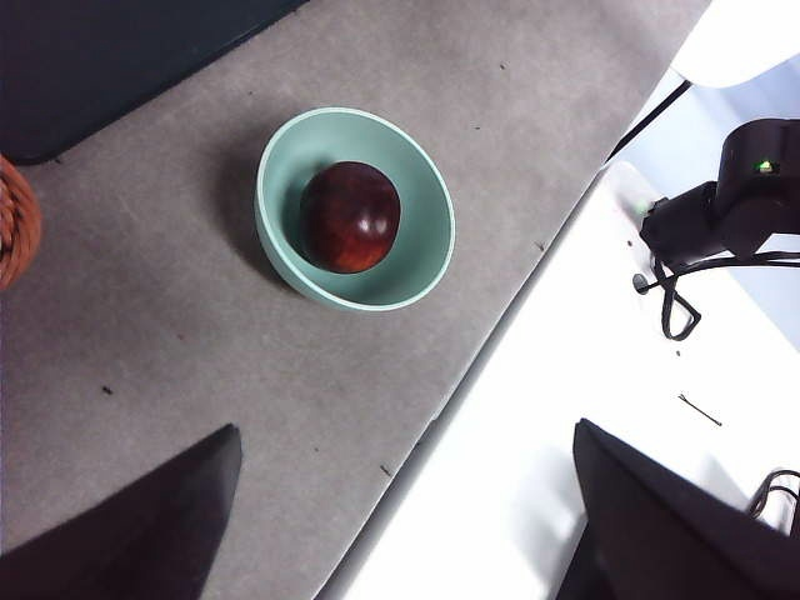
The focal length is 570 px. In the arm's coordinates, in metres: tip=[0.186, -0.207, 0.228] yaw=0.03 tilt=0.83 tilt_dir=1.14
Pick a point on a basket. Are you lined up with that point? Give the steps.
Basket: at (20, 215)
Spot straight below the gripper: (239, 485)
Error right in the picture: about -0.109 m
Error up in the picture: about 0.098 m
Picture right, in the arm's axes = (cos(yaw), sin(yaw)) = (cos(0.03), sin(0.03)) = (1.000, 0.030)
Picture up, in the arm's axes = (-sin(yaw), cos(yaw)) = (-0.030, 1.000)
Move = error right * picture right + error up * picture up = -0.109 * (1.000, 0.030) + 0.098 * (-0.030, 1.000) = (-0.112, 0.095) m
New position = tip + move = (0.186, -0.207) + (-0.112, 0.095) = (0.074, -0.112) m
Distance to move = sqrt((-0.112)^2 + 0.095^2) = 0.147 m
Lined up (within 0.02 m)? 0.147 >= 0.02, so no
